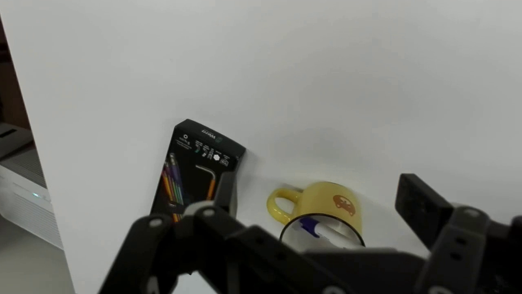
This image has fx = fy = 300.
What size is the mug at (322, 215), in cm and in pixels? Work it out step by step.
Actual span ≈ 9.9 cm
Opposite edges: (278, 220), (360, 212)
Span in the image = √((360 − 278)² + (220 − 212)²) = 82 px
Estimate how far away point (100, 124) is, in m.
0.468
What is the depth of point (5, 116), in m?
1.599
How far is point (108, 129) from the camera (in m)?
0.466
